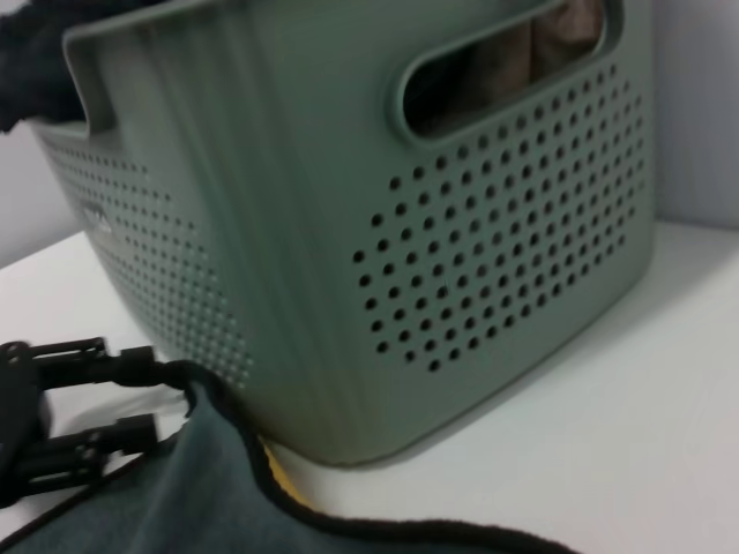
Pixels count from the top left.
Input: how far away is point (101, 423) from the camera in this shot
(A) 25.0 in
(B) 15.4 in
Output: (B) 15.4 in
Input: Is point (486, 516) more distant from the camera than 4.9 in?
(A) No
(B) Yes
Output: (B) Yes
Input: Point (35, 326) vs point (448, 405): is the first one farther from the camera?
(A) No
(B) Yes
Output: (B) Yes
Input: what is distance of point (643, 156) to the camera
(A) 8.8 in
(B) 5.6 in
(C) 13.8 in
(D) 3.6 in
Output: (C) 13.8 in
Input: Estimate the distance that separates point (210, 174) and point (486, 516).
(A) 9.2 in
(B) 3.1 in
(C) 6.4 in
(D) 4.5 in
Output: (C) 6.4 in
